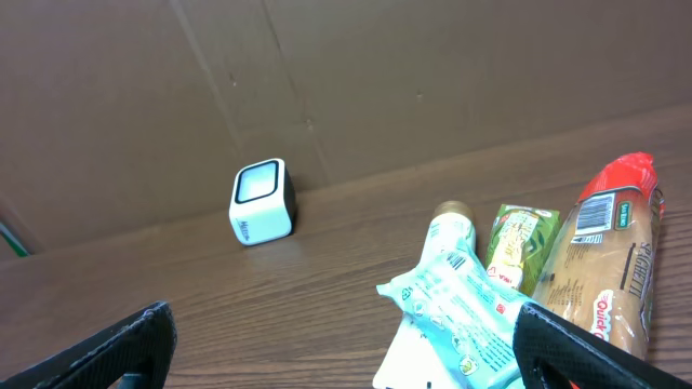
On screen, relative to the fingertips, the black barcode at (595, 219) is higher.
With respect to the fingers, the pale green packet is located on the right.
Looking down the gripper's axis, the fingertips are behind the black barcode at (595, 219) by 19 centimetres.
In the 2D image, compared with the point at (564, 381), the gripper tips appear higher.
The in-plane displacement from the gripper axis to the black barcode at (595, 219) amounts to 21 centimetres to the right and 7 centimetres down.
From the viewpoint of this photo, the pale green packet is 24 centimetres away.
